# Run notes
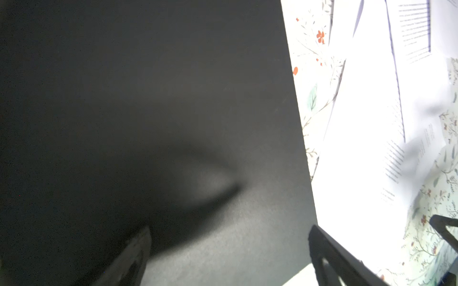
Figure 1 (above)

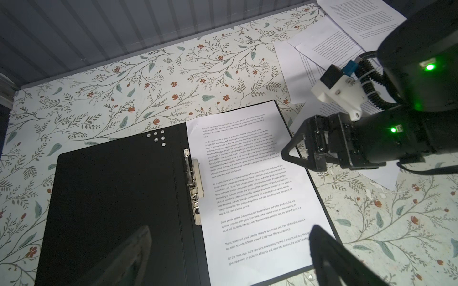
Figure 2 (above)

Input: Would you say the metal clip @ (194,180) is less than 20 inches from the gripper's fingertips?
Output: yes
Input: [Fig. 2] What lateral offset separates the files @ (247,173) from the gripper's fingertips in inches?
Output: About 1.5 inches right, I think.
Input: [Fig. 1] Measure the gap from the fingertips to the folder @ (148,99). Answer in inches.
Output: The folder @ (148,99) is 3.5 inches away.
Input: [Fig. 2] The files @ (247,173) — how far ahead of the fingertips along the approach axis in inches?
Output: 7.6 inches ahead.
